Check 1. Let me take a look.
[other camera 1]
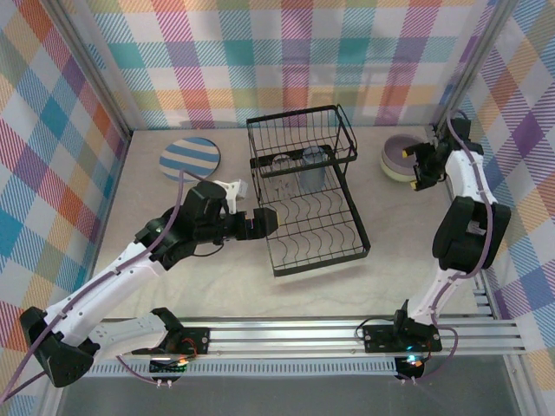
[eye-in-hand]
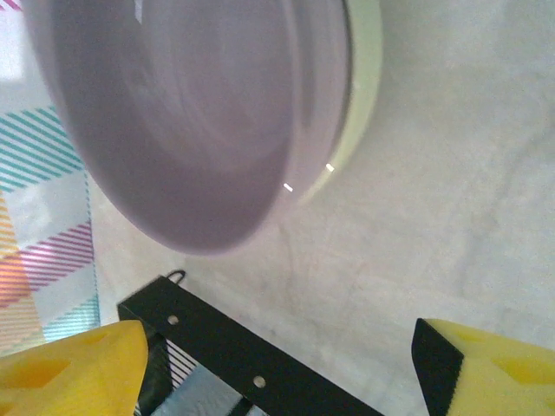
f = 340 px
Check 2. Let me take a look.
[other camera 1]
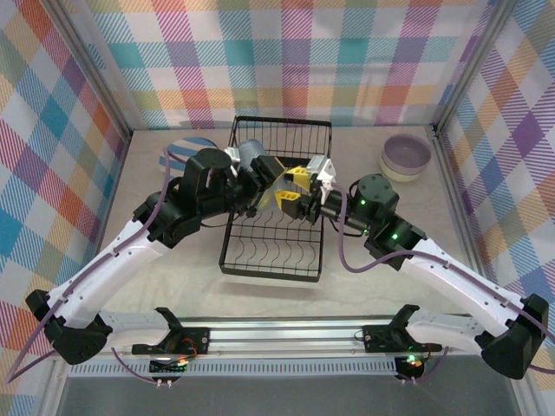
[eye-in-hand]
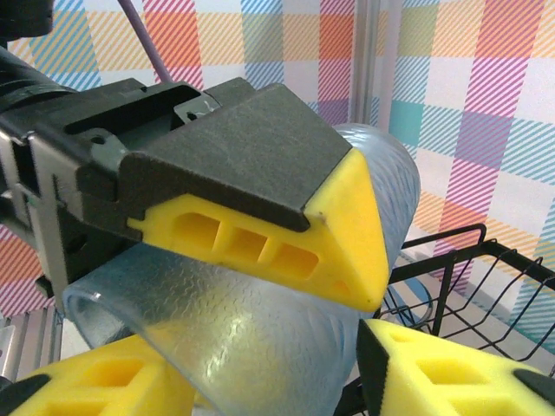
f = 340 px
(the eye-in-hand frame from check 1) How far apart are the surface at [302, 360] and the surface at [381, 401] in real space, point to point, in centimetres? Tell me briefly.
About 7.4 cm, straight-line.

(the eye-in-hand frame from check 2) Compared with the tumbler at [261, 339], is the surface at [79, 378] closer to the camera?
yep

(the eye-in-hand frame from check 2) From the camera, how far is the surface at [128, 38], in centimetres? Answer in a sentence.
Its depth is about 56.6 cm.

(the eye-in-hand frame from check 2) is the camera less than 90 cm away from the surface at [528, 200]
yep

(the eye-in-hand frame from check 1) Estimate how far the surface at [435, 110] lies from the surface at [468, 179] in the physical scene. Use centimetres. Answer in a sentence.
They're about 3.8 cm apart.

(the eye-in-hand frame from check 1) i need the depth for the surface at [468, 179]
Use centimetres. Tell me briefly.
Roughly 17.1 cm from the viewpoint.

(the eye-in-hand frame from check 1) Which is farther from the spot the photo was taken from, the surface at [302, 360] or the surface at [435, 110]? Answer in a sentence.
The surface at [302, 360] is further.

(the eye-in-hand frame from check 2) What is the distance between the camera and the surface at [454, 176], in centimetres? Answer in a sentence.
It's about 65.2 cm away.

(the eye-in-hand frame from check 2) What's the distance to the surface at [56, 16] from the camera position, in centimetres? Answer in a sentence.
It's about 51.3 cm away.

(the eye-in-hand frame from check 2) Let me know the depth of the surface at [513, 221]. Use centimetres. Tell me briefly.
56.9 cm.

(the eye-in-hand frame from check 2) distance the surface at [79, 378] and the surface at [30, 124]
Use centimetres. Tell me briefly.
Just about 5.6 cm.

